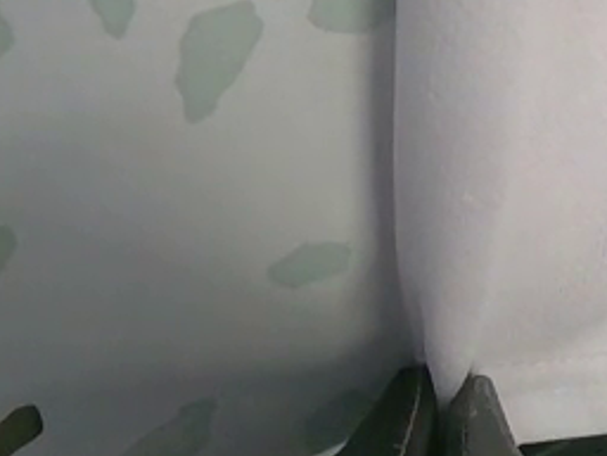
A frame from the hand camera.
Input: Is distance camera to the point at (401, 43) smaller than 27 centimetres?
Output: Yes
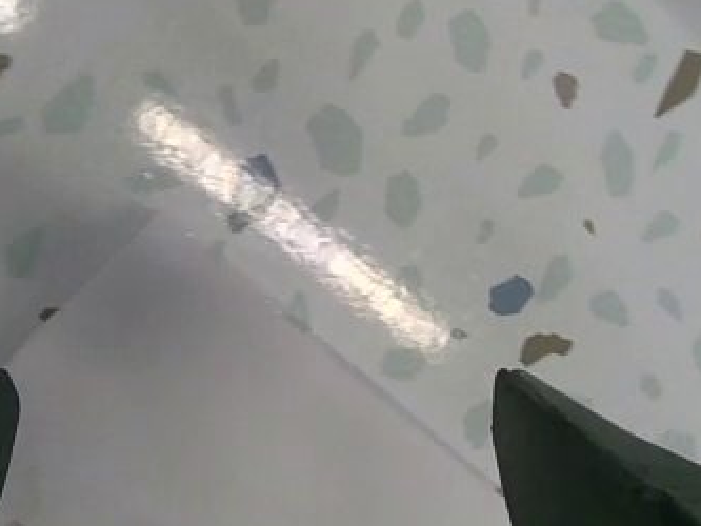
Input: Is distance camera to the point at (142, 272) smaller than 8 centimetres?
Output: No
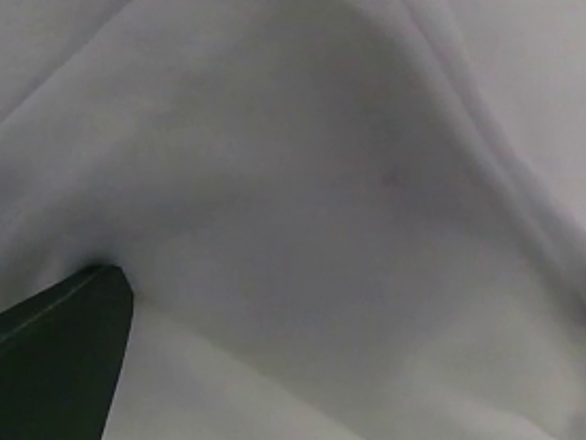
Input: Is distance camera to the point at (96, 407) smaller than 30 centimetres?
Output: Yes
